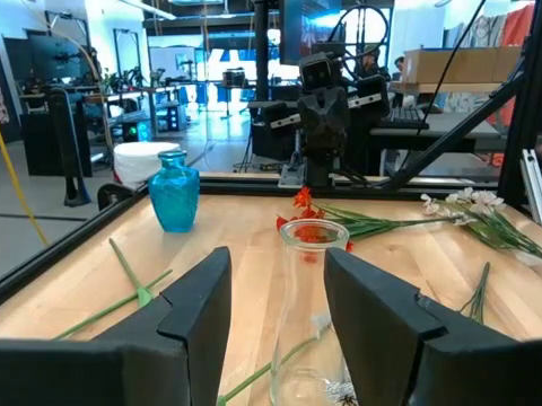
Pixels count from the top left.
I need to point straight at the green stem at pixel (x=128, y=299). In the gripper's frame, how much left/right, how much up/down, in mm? It's 149 mm left and 188 mm down in the gripper's frame.
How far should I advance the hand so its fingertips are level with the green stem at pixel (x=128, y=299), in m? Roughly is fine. About 0.26 m, forward only.
